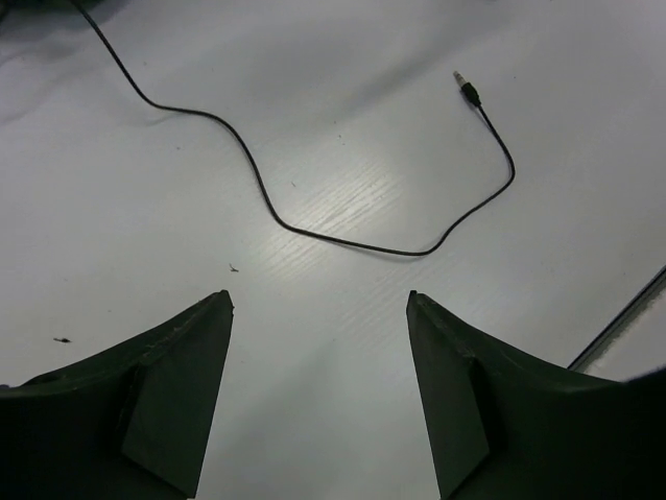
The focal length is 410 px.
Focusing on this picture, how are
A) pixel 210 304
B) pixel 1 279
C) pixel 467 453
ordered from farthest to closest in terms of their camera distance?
1. pixel 1 279
2. pixel 210 304
3. pixel 467 453

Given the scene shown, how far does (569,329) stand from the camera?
0.31m

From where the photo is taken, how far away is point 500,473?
71 mm

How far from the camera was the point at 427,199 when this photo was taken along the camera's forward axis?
30.3 centimetres

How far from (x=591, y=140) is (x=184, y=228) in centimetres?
33.3

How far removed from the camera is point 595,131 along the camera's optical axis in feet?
1.12

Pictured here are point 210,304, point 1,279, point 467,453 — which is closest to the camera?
point 467,453

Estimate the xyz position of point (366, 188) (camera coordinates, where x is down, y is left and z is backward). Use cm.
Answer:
(-4.5, -2.4, -29.6)

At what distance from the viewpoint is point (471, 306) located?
0.30 metres

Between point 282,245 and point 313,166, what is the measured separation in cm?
6.2

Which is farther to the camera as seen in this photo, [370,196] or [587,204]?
[587,204]

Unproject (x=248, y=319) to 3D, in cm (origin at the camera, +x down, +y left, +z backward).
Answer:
(4.5, 5.5, -26.7)

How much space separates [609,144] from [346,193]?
23.6cm

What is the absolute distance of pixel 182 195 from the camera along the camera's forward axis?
27.1 cm

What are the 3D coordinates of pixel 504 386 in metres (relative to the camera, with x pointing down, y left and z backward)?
(0.022, -0.028, -0.065)

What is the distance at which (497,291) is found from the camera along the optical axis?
0.991ft

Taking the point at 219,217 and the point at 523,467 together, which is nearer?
the point at 523,467

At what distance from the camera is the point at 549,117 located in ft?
1.10

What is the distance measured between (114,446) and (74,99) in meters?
0.27

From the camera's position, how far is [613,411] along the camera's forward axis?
0.146 ft

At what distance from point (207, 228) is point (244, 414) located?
4.82 inches

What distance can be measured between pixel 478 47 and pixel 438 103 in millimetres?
66

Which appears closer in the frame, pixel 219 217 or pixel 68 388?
pixel 68 388
